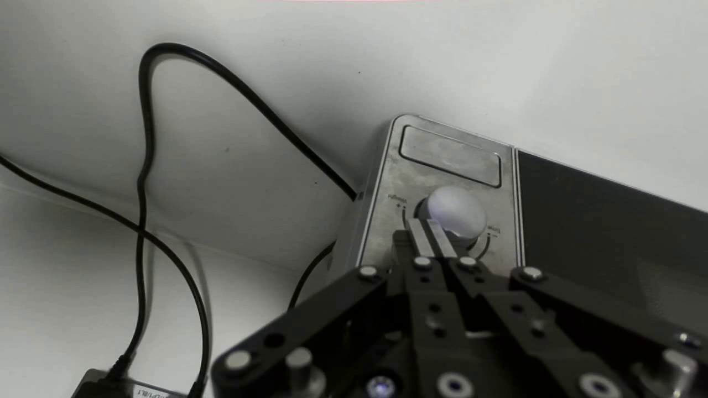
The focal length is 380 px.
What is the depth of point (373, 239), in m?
0.174
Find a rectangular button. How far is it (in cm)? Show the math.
Position in the image: (450, 155)
Edges: (401, 139), (500, 172)
Apparent size = sqrt((500 - 401)^2 + (172 - 139)^2) = 104 px
True size: about 6.0 cm
Distance = focal length * true size / apparent size = 380 * 6.0 / 104 = 21.9 cm
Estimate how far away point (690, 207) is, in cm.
24.1
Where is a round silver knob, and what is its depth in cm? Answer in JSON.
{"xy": [458, 213], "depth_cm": 17.9}
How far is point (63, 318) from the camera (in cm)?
40.3
